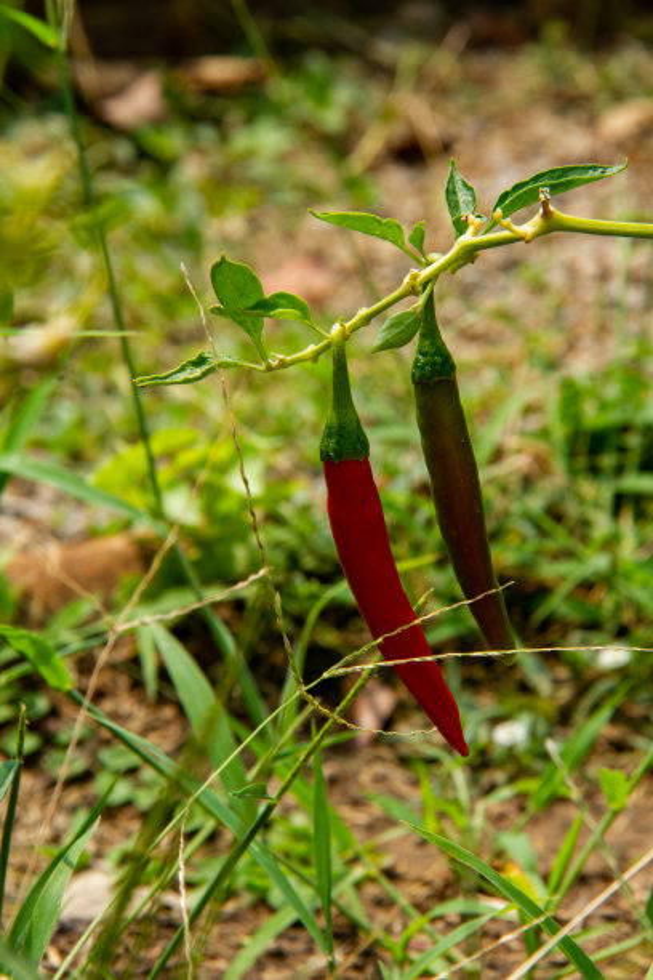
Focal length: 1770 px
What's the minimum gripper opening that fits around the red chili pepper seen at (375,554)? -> Looks like 0.5 inches.
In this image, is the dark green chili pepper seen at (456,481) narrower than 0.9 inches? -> Yes.
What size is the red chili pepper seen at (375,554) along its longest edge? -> Estimated 4.2 inches.
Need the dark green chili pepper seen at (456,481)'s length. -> Approximately 3.2 inches.
